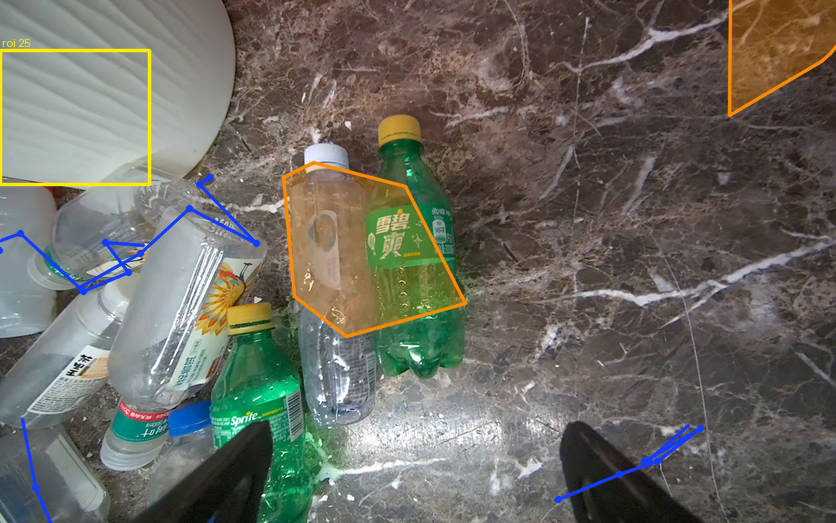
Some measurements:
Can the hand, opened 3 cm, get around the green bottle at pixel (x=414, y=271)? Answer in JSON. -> {"estimate": false}
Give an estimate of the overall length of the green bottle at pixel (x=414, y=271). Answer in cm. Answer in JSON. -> {"estimate_cm": 15.9}
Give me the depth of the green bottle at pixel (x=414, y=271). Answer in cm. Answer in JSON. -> {"estimate_cm": 17.8}
